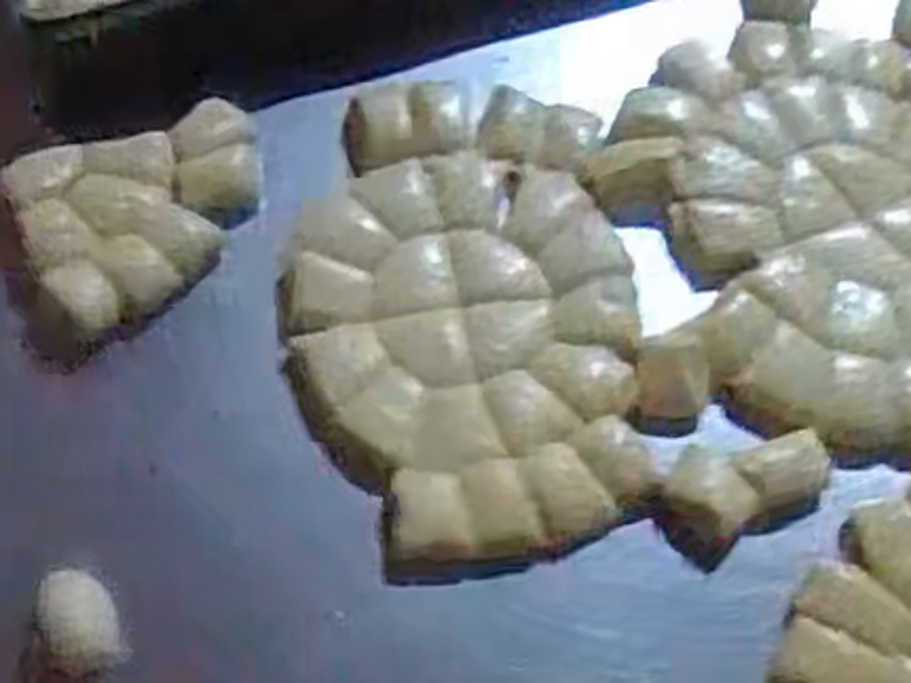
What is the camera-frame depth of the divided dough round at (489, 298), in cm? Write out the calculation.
Edges: (448, 85), (448, 576)
Real size across the line of sight: about 23.6 cm
Apparent size = 576 - 85 = 491 px
Focal length: about 1300 px
Distance = focal length * real size / apparent size = 1300 * 23.6 / 491 = 62.5 cm
